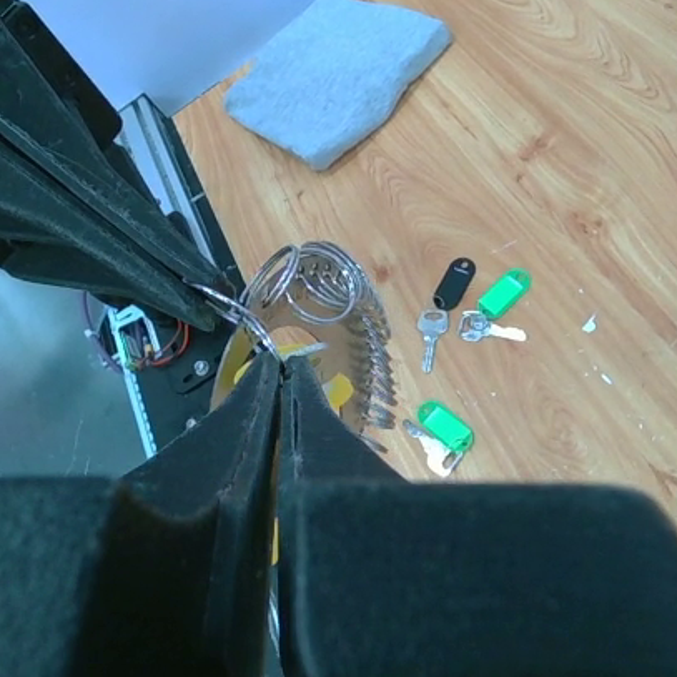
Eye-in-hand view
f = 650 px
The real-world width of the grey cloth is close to 0.192 m.
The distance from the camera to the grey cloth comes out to 0.661 m.
